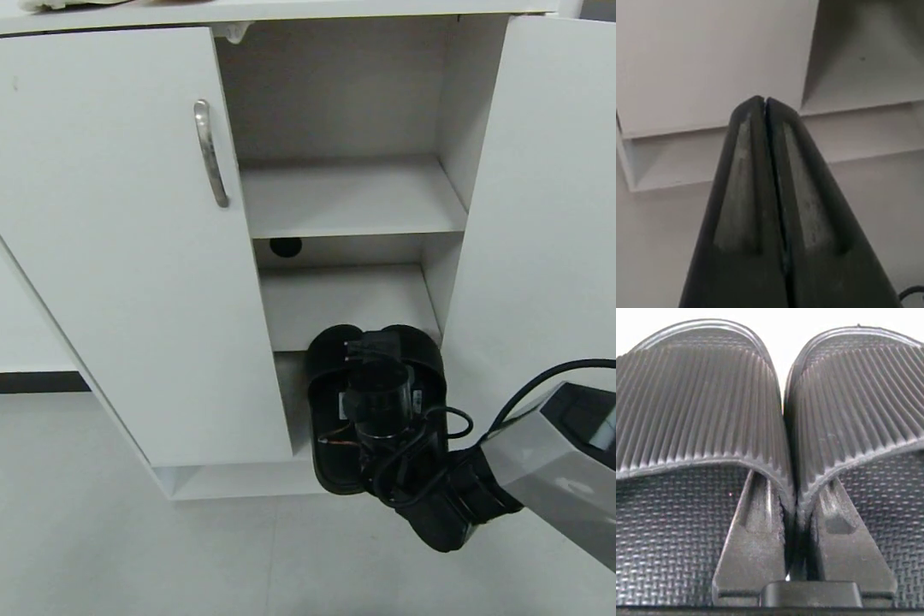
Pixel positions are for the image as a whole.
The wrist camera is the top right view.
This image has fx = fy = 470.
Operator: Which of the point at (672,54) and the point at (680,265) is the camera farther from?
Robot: The point at (680,265)
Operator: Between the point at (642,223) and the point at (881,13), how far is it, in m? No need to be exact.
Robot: 0.31m
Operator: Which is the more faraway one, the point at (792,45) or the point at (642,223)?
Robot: The point at (642,223)
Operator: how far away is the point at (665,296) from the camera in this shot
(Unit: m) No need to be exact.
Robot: 0.35m
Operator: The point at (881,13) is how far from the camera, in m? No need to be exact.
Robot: 0.47m
